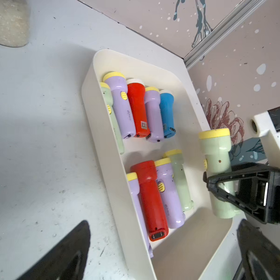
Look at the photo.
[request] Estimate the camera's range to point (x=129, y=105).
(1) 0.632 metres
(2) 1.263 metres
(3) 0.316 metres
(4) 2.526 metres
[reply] 3
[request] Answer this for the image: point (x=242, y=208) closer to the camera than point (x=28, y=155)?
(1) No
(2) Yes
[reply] 2
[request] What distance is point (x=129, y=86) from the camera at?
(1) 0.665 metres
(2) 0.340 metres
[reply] 2
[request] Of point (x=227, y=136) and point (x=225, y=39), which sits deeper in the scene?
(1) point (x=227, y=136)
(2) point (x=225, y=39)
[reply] 2
